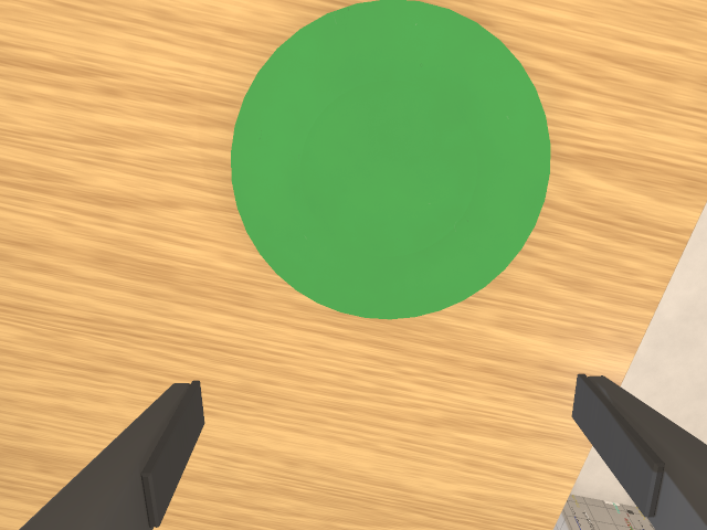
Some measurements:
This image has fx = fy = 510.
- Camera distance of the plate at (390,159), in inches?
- 13.7 in
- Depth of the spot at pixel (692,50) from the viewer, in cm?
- 32.3 cm
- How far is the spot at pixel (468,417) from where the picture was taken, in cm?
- 42.6 cm
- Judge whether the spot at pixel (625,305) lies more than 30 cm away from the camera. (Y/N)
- Y
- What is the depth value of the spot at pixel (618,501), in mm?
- 1362 mm
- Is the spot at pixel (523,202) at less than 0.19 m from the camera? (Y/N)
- N
